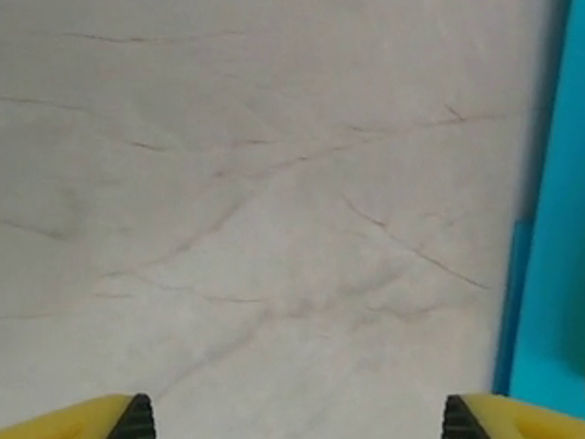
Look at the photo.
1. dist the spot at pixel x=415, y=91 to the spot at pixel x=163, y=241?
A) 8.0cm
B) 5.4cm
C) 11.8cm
A)
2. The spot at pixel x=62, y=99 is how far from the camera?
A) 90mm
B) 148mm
B)
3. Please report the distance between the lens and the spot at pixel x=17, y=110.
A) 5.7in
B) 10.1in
A)
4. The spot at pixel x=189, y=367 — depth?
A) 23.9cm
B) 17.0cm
B)
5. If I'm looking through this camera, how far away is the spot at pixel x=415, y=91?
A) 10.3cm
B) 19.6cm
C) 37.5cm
B)
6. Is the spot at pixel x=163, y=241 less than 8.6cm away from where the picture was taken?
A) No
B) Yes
A)
